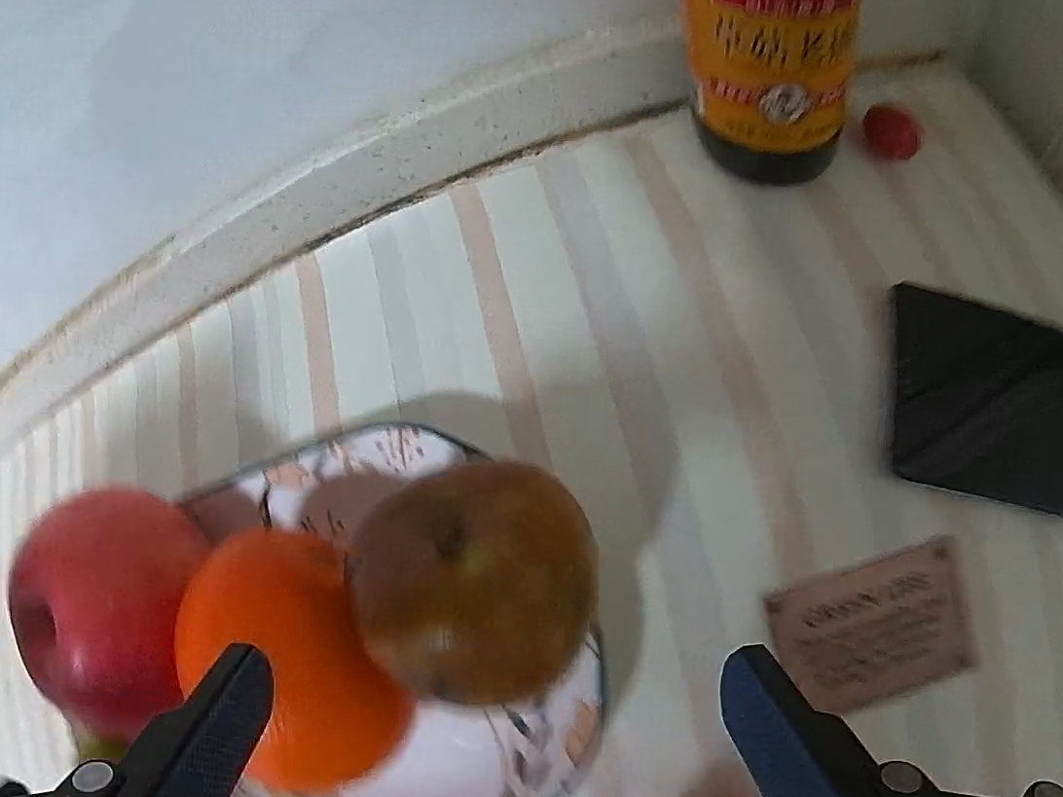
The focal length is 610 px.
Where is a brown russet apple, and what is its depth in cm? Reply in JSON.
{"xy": [474, 568], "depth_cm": 12.0}
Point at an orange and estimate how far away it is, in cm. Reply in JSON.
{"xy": [268, 590], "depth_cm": 15.0}
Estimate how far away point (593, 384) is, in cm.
20.9
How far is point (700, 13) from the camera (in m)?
0.134
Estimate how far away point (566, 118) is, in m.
0.218
